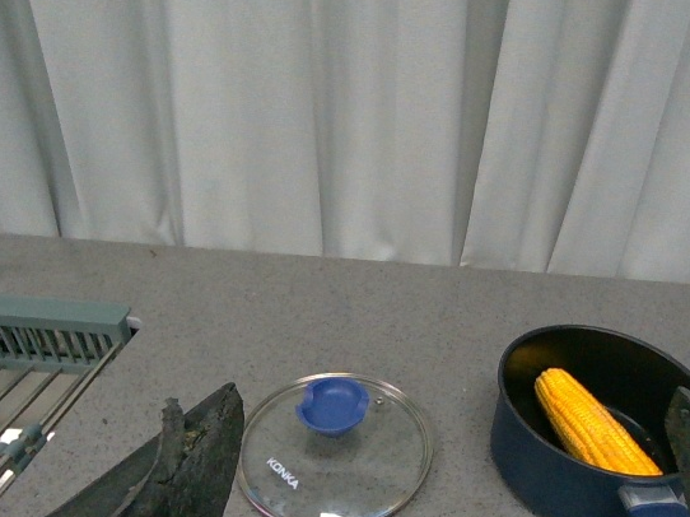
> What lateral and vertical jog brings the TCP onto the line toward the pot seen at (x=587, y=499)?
That's 12 cm to the right and 23 cm down.
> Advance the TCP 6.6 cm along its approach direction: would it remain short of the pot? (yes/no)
Yes
